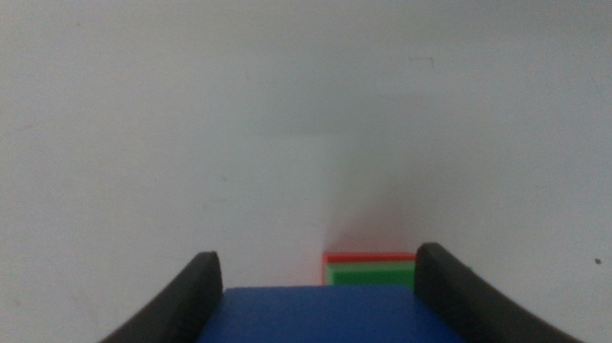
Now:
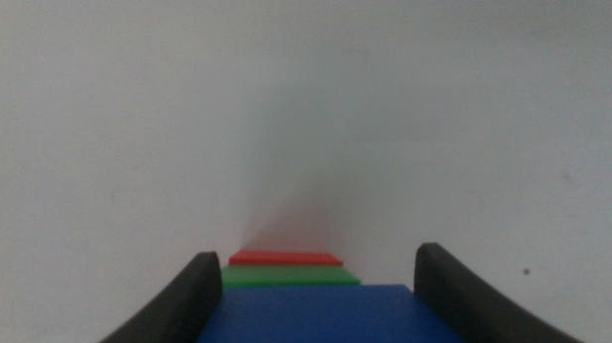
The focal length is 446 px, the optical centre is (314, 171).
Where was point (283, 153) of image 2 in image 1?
[358, 159]
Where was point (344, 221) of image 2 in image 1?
[419, 220]
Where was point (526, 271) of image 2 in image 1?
[598, 261]
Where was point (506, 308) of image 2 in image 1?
on the gripper
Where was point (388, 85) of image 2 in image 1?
[452, 90]
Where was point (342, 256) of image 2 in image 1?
hidden
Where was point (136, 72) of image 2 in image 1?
[218, 91]
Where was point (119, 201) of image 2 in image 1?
[210, 210]
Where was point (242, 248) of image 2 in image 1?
[326, 250]
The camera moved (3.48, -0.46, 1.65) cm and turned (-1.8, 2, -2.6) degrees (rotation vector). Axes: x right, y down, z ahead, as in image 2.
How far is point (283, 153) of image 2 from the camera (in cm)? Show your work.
Match in image 1: (358, 159)
Lens distortion: small
Without the rotation = (358, 159) rotated by (1.8, -2, 2.6) degrees = (343, 147)
Parallax in x = 343 − 283 = 60 px
Pixels from centre = 343 − 314 = 29 px
Depth = (focal length × move right − pixels from centre × move ahead) ÷ parallax = (446 × 3.48 − 29 × 1.65) ÷ 60 = (1552.08 − 47.85) ÷ 60 = 1504.23 ÷ 60 = 25.1 cm
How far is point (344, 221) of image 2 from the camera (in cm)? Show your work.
Match in image 1: (419, 220)
Lens distortion: small
Without the rotation = (419, 220) rotated by (1.8, -2, 2.6) degrees = (400, 210)
Parallax in x = 400 − 344 = 56 px
Pixels from centre = 400 − 314 = 86 px
Depth = (focal length × move right − pixels from centre × move ahead) ÷ parallax = (446 × 3.48 − 86 × 1.65) ÷ 56 = (1552.08 − 141.9) ÷ 56 = 1410.18 ÷ 56 = 25.2 cm
